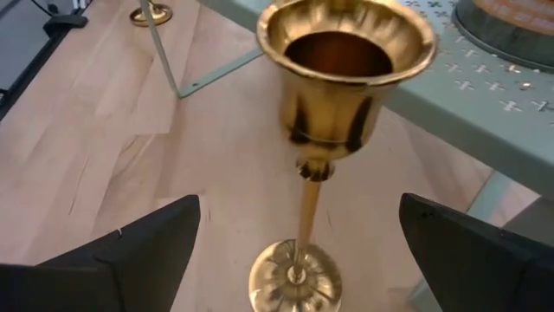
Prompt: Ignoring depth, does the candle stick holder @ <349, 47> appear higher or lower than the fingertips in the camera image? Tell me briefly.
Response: In the camera image, the candle stick holder @ <349, 47> appears higher than the fingertips.

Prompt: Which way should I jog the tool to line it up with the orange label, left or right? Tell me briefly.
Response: Confirmed: right.

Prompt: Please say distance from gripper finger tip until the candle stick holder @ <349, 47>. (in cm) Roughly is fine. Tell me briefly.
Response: My estimate: 6 cm.

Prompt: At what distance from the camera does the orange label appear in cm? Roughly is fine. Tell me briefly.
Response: 10 cm, roughly.

